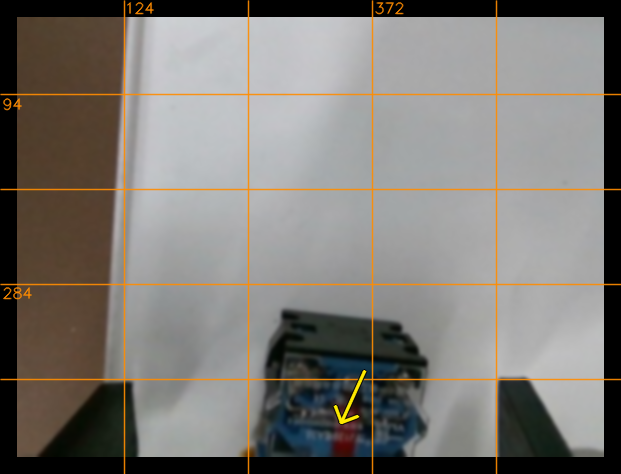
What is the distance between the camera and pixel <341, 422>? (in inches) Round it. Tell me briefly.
It's 5 inches away.
